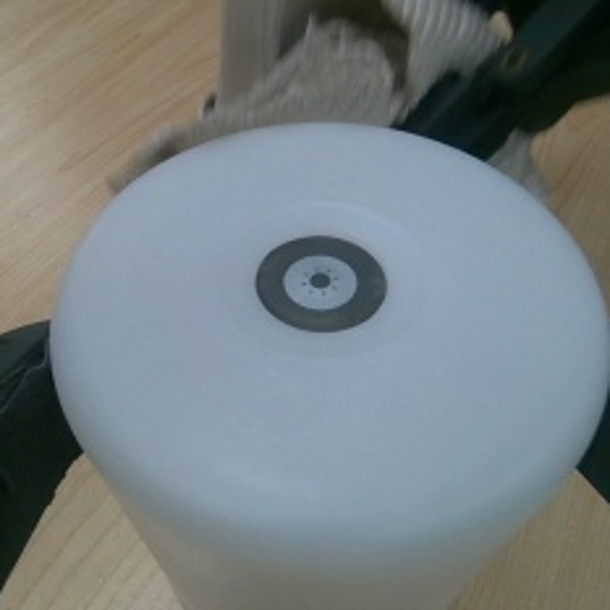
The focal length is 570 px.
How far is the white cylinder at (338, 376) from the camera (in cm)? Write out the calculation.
Actual span ≈ 6.4 cm
Edge pixels: (56, 376), (608, 376)
Apparent span = 608 − 56 = 552 px
Depth = focal length × actual span ÷ apparent span = 570 × 6.4 ÷ 552 = 6.6 cm
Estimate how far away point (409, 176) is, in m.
0.083
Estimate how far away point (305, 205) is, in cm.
8.1
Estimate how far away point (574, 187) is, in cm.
27.2
